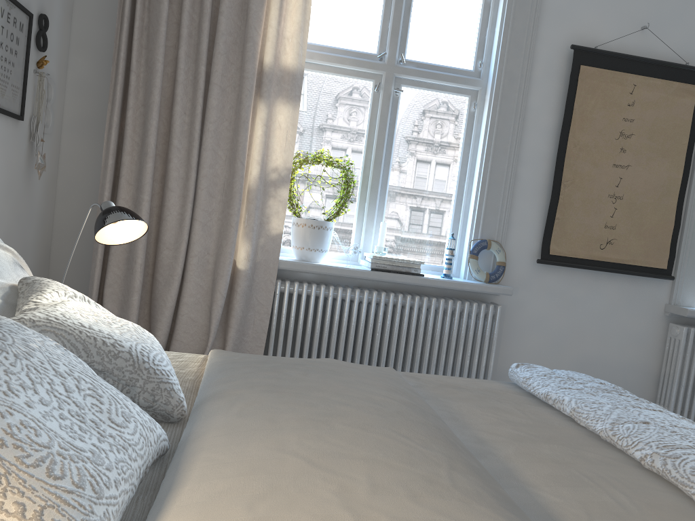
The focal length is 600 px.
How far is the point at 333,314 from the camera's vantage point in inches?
119

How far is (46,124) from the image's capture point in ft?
8.72

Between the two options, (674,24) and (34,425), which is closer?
(34,425)

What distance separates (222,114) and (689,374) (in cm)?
277

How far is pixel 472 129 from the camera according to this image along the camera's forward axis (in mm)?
3205

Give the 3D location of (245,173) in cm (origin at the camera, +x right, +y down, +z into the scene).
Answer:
(-47, -46, 279)

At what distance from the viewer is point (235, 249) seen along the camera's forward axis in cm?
280

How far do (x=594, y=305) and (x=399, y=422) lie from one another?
8.28 ft

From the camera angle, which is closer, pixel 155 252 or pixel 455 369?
pixel 155 252

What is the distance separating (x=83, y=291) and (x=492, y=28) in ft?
8.10

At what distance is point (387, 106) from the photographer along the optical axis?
3.11 metres

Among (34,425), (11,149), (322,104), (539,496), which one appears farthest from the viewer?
(322,104)

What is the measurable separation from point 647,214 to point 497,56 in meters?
1.17

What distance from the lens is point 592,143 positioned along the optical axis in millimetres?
3150

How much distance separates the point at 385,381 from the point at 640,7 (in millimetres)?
2783

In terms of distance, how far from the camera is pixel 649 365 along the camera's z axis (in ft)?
11.0

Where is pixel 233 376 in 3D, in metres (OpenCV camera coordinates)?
(-0.25, 0.23, 1.32)

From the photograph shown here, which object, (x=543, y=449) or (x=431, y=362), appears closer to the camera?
(x=543, y=449)

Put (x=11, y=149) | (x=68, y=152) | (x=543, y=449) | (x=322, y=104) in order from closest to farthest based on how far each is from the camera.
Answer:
(x=543, y=449) → (x=11, y=149) → (x=68, y=152) → (x=322, y=104)

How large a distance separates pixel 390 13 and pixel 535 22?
74 centimetres

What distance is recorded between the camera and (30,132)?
2504mm

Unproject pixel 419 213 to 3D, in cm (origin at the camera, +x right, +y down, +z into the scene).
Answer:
(39, -31, 324)

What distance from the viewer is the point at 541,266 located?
3222 mm
